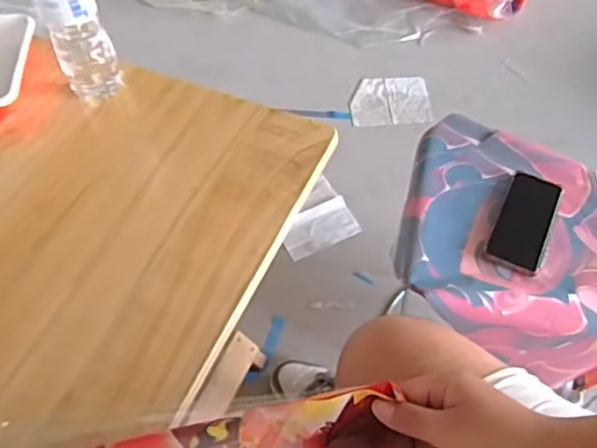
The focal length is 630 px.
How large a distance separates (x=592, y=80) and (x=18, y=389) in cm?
137.6

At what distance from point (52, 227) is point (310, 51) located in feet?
3.406

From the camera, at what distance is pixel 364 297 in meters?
1.245

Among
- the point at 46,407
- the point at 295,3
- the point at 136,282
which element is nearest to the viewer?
the point at 46,407

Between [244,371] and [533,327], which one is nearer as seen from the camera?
[533,327]

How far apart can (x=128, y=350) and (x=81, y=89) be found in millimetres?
369

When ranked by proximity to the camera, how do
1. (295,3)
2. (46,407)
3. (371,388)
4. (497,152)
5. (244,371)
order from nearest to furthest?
(371,388) < (46,407) < (497,152) < (244,371) < (295,3)

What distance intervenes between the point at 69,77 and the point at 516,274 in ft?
2.025

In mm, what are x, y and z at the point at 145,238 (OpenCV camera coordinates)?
(-161, 18, 734)

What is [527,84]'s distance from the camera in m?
1.503

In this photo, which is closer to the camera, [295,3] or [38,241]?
[38,241]

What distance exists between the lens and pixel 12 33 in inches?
35.43

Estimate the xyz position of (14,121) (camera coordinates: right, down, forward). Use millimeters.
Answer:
(-334, -124, 842)

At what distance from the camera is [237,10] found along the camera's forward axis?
174.2cm

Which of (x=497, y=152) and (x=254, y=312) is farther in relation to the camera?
(x=254, y=312)

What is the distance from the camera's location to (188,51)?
5.613 ft

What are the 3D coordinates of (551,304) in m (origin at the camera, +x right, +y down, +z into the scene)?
(0.324, 0.102, 0.751)

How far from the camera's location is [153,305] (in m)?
0.685

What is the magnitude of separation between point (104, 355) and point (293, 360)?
54.6cm

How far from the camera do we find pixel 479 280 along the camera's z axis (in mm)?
784

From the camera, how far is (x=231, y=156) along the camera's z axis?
2.644ft

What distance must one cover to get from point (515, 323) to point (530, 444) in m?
0.377

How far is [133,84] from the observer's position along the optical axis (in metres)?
0.883
